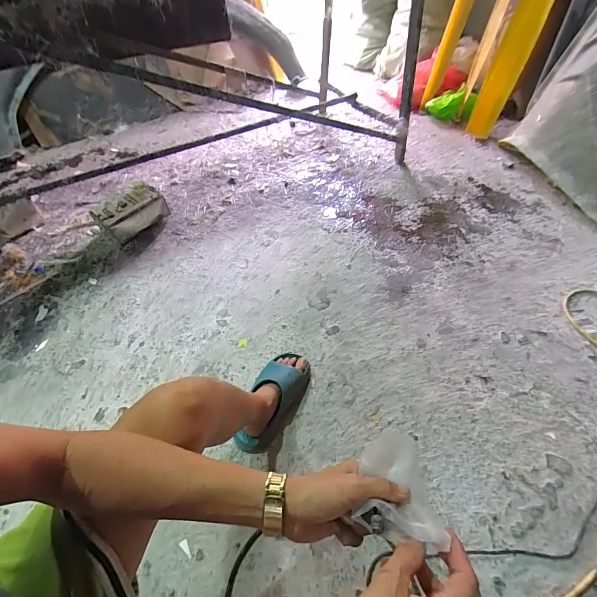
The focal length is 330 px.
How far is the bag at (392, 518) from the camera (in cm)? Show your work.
Endpoints: (385, 429), (431, 554)
True size ≈ 13.9 cm
Size in the image = sqrt((431 - 385)^2 + (554 - 429)^2) = 133 px
Distance from the camera = focal length * true size / size in the image = 330 * 13.9 / 133 = 34.5 cm
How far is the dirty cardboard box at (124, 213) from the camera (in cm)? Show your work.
Endpoints: (101, 231), (160, 192)
True size ≈ 27.8 cm
Size in the image = sqrt((160 - 101)^2 + (231 - 192)^2) = 71 px
Distance from the camera = focal length * true size / size in the image = 330 * 27.8 / 71 = 129.2 cm
